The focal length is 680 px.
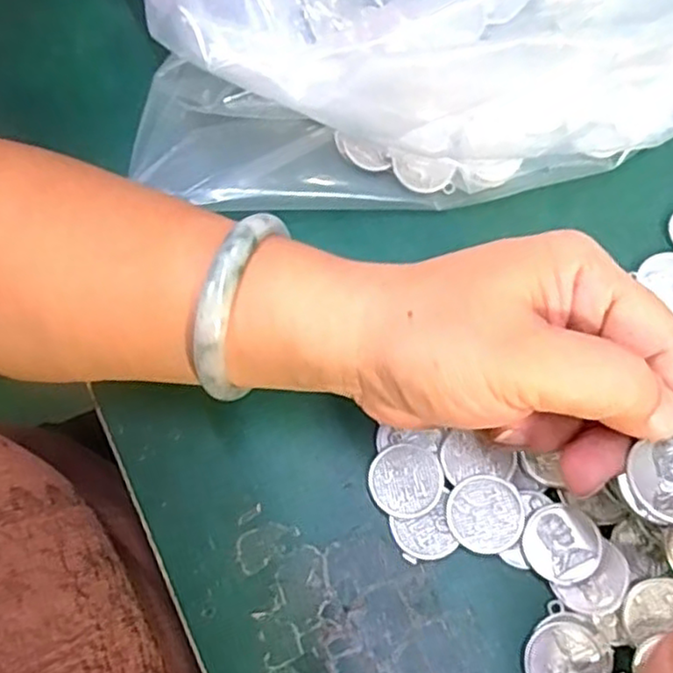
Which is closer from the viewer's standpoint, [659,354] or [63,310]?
[659,354]

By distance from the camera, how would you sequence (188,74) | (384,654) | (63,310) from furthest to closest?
1. (188,74)
2. (384,654)
3. (63,310)

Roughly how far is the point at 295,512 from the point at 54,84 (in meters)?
0.24

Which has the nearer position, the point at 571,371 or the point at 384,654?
the point at 571,371

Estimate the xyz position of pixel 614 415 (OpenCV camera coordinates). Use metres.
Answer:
(0.075, 0.021, 0.183)

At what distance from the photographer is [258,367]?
9.21 inches

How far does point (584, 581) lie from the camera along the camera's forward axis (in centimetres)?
25.8

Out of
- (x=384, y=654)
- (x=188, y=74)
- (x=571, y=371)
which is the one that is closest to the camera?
(x=571, y=371)

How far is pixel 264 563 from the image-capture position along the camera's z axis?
0.884ft

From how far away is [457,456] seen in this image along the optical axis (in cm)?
27.5

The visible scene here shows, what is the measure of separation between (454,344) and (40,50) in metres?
0.28

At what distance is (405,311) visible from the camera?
19.9 cm

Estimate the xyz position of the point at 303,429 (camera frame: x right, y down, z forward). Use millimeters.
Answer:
(-14, 39, 286)

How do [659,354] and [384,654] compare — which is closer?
[659,354]

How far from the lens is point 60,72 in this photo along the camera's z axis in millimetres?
344

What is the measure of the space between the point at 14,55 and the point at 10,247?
16.8cm

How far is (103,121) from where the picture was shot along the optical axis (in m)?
0.34

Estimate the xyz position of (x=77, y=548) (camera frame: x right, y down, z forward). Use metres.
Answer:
(-0.083, 0.068, 0.218)

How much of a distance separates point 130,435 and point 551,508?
6.82 inches

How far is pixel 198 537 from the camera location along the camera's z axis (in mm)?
273

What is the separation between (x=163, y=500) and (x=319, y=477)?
0.211 ft

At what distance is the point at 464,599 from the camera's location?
0.863 ft

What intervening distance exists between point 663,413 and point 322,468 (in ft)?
0.45
